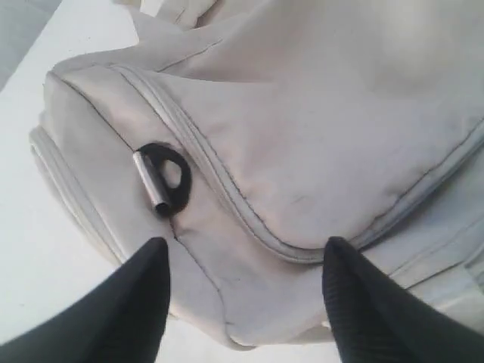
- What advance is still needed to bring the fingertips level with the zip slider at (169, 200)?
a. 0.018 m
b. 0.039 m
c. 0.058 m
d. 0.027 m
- c.
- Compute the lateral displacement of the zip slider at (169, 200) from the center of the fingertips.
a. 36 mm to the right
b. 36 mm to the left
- b.
